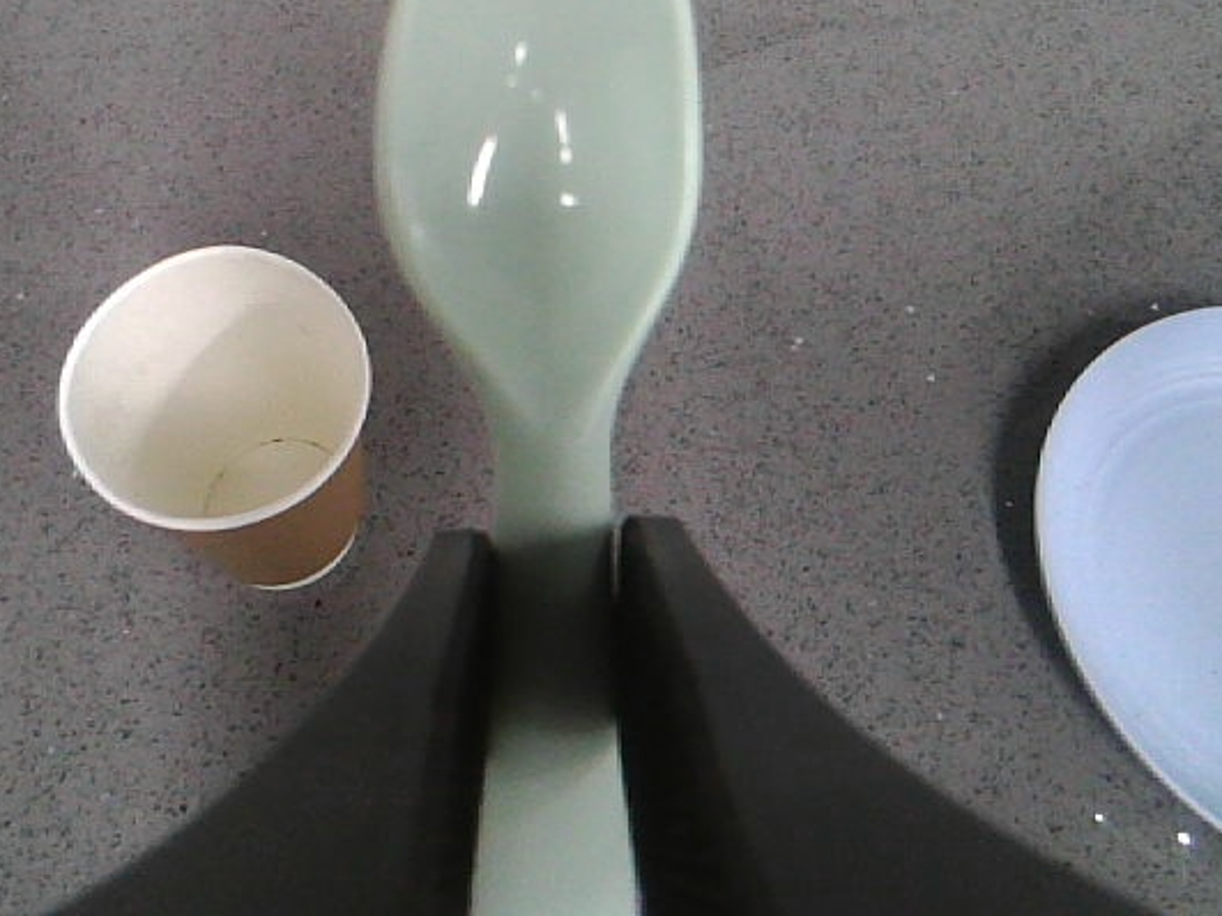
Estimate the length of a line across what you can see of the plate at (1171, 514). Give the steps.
Physical size ≈ 18.6 cm
Edge pixels: (1171, 316), (1171, 788)
Size in the image = 788 - 316 = 472 px
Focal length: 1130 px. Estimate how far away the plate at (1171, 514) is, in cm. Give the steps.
Distance = focal length · physical size / size in the image = 1130 · 18.6 / 472 = 44.5 cm
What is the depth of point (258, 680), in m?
0.416
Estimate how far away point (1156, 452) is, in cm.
46.5
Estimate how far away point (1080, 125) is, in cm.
55.9
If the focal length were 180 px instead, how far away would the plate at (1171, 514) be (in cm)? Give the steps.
Distance = focal length · physical size / size in the image = 180 · 18.6 / 472 = 7.1 cm
